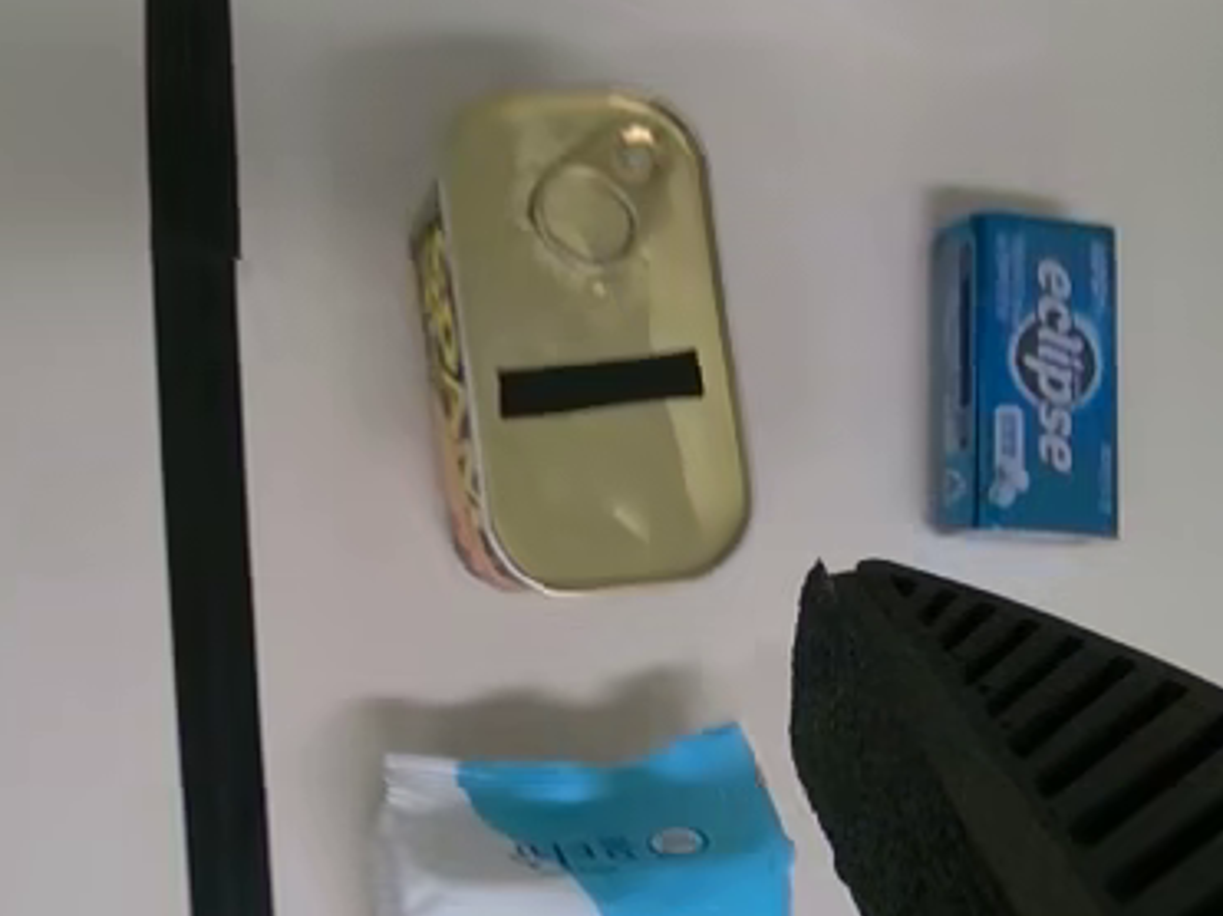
Can you estimate how long the small blue box at (1026,301) is in centimeters?
Answer: 7.6
Can you estimate how wide the small blue box at (1026,301) actually is in centimeters?
Answer: 4.1
